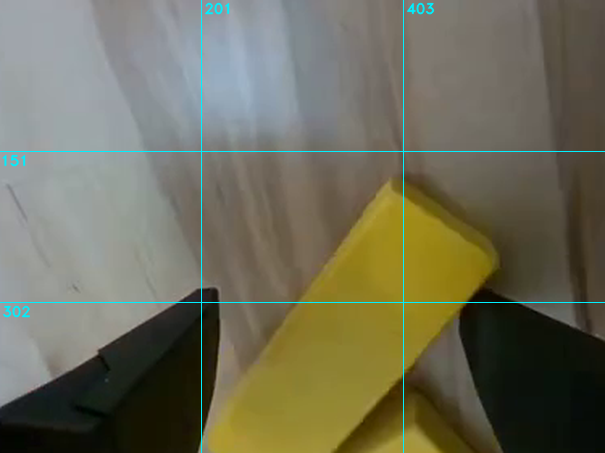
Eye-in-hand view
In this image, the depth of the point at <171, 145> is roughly 11.7cm.
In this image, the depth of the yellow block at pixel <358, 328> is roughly 10.8cm.
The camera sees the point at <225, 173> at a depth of 11.7cm.
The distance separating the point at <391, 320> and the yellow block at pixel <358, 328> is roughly 0.7cm.
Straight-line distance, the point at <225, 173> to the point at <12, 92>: 5.3cm.
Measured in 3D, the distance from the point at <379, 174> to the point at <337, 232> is 1.6cm.
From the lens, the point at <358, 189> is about 11.3cm away.
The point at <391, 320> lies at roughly 10.6cm from the camera.
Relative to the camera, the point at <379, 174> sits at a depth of 11.2cm.
